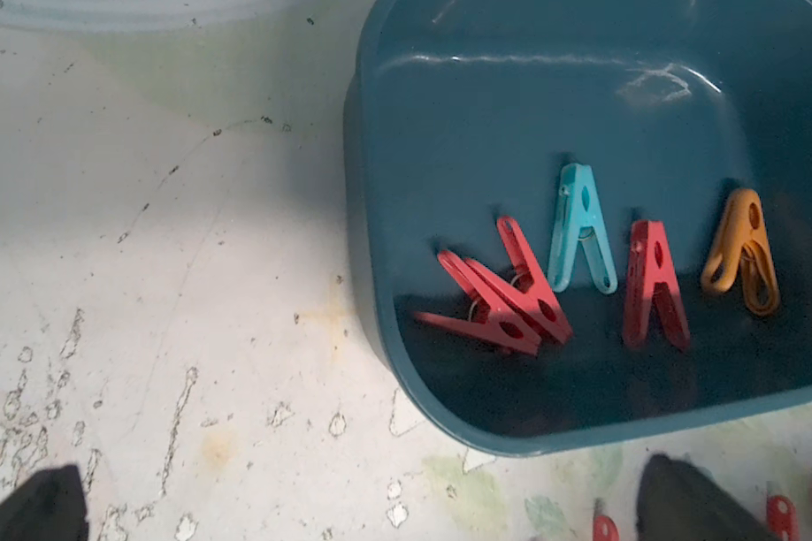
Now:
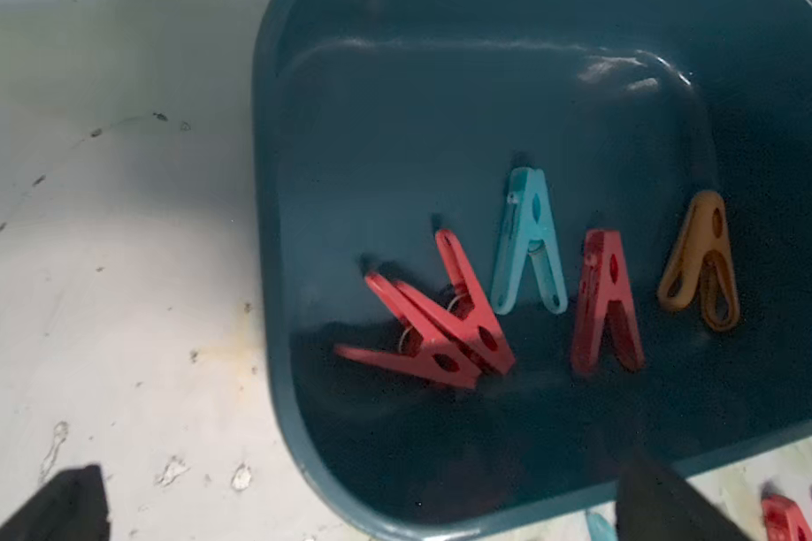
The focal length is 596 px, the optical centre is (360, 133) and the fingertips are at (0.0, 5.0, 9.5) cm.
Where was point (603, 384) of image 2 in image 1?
[653, 356]
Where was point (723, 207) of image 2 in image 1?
[759, 203]
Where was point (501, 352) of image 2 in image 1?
[559, 323]
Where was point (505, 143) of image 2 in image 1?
[556, 144]
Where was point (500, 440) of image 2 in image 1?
[563, 394]
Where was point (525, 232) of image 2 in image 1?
[577, 220]
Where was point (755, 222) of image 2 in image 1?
[790, 218]
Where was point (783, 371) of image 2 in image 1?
out of view
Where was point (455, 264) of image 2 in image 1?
[516, 247]
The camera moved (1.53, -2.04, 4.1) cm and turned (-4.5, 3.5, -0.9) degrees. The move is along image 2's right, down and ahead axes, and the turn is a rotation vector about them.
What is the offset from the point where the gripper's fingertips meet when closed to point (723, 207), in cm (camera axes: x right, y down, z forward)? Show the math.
Same point in image 1: (759, 203)
Lens distortion: small
Without the rotation = (759, 203) rotated by (4.5, -3.5, 0.9) degrees = (705, 160)
Disparity in y = 160 − 207 = -47 px
Pixels from centre = 160 − 133 = 27 px
Depth = (focal length × move down − pixels from centre × move ahead) ÷ disparity = (596 × (-2.04) − 27 × 4.1) ÷ (-47) = (-1215.84 − 110.7) ÷ (-47) = -1326.54 ÷ (-47) = 28.2 cm
Right of the camera ≈ 17.2 cm
Down from the camera ≈ 3.3 cm
From the fingertips = (right, down, depth) − fingertips = (17.2, 3.3, 28.2) − (0.0, 5.0, 9.5) = (17.2, -1.7, 18.7) cm
Between the fingers? no
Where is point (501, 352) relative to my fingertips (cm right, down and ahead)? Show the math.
Same point in image 1: (559, 323)
Lens distortion: small
Without the rotation = (559, 323) rotated by (4.5, -3.5, 0.9) degrees = (513, 272)
Disparity in y = 272 − 352 = -80 px
Pixels from centre = 272 − 133 = 139 px
Depth = (focal length × move down − pixels from centre × move ahead) ÷ disparity = (596 × (-2.04) − 139 × 4.1) ÷ (-80) = (-1215.84 − 569.9) ÷ (-80) = -1785.74 ÷ (-80) = 22.3 cm
Right of the camera ≈ 5.3 cm
Down from the camera ≈ 7.7 cm
From the fingertips = (right, down, depth) − fingertips = (5.3, 7.7, 22.3) − (0.0, 5.0, 9.5) = (5.3, 2.7, 12.8) cm
Between the fingers? no
